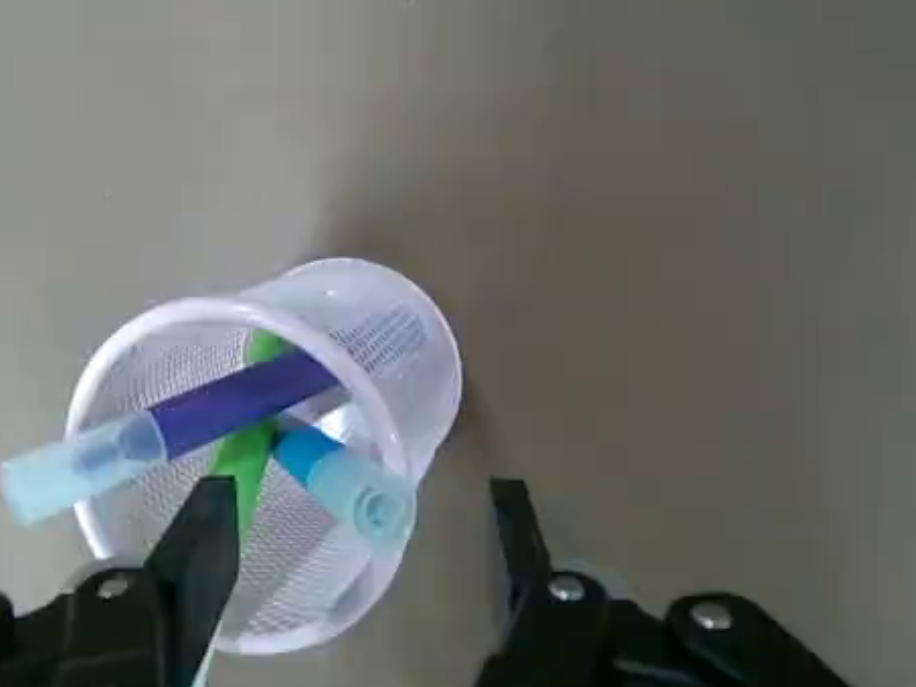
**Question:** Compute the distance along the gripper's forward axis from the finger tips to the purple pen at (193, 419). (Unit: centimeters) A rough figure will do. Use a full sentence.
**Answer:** In the gripper's forward direction, the gap from the tips to the purple pen at (193, 419) measures 5 centimeters.

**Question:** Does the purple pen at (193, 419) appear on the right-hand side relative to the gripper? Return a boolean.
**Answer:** False

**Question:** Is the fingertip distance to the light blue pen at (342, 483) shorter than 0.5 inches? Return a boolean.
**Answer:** False

